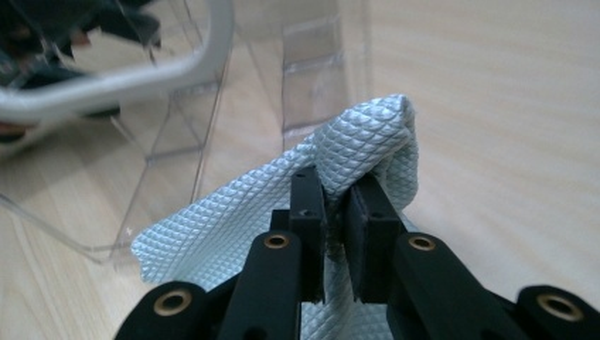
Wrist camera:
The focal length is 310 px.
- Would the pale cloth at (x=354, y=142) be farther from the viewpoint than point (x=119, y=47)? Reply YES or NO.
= NO
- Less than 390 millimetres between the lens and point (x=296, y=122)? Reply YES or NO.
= YES
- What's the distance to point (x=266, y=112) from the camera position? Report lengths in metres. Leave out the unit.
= 0.228
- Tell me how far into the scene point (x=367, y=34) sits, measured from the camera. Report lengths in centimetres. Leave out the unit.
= 27.7
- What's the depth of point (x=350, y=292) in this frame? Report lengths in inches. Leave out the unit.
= 3.6
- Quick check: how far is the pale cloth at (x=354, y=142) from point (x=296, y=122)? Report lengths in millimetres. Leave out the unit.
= 132
